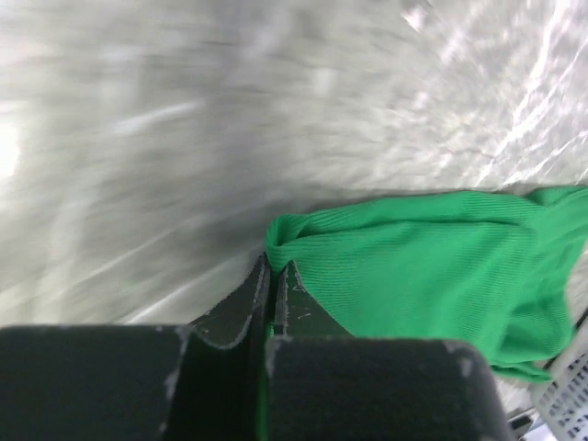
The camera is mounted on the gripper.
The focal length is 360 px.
pixel [480, 64] z distance from camera ... 17.1 cm.
pixel [439, 166] vs pixel [92, 175] closest ... Pixel [92, 175].
distant one of pixel [239, 182], pixel [393, 187] ... Pixel [393, 187].
distance camera to pixel [368, 39] ... 14.0 cm.
pixel [439, 166] to pixel [239, 182] dist ... 11.2 cm.
range to pixel [292, 64] ... 13.2 cm.
